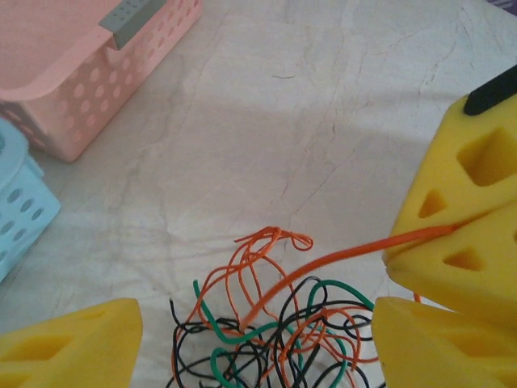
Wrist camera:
[request] Considering only the image's vertical axis, to reach the blue basket @ (29, 206), which way does the pink basket @ (70, 72) need to move?
[reply] Down
[request] Considering only horizontal position, should the blue basket @ (29, 206) be moved right or left to be centred in the frame?
[reply] Right
[request] The pink basket @ (70, 72) to the right of fingertips?
[reply] Nope
